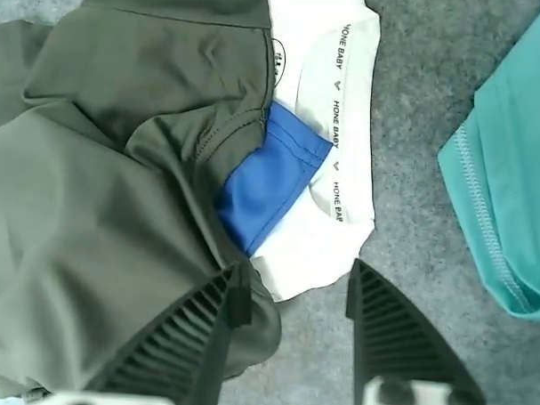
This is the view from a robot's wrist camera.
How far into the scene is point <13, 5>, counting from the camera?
approximately 28.9 cm
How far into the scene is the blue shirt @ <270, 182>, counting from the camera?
approximately 24.3 cm
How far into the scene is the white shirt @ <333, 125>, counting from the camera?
approximately 24.2 cm
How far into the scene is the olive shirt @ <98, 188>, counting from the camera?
approximately 21.2 cm
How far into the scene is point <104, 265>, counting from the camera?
approximately 20.4 cm
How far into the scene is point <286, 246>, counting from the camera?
approximately 24.6 cm
